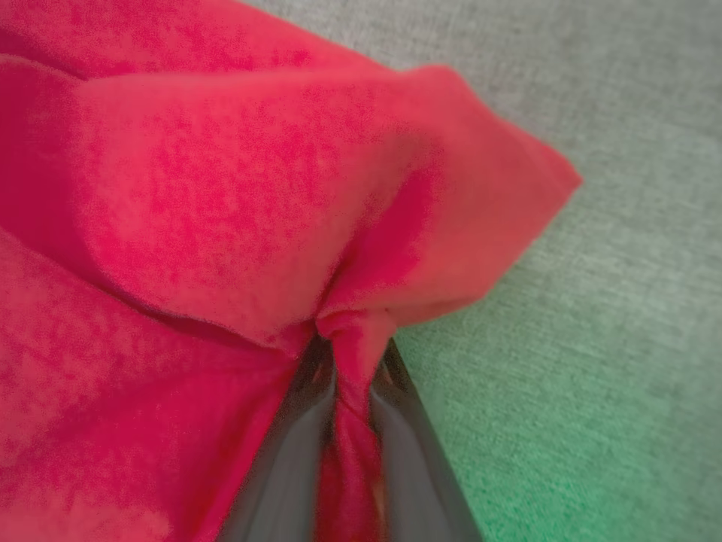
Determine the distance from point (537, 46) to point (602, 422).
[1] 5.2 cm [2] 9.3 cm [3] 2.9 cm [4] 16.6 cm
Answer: 2
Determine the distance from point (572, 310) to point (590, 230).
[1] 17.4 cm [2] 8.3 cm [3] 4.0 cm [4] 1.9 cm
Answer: 4
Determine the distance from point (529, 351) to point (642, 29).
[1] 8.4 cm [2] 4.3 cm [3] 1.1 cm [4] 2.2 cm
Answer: 1
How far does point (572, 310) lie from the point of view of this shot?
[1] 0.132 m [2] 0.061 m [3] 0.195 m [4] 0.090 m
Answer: 4
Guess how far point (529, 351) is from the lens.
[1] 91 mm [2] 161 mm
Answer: 1
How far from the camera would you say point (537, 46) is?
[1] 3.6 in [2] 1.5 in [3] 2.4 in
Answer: 1
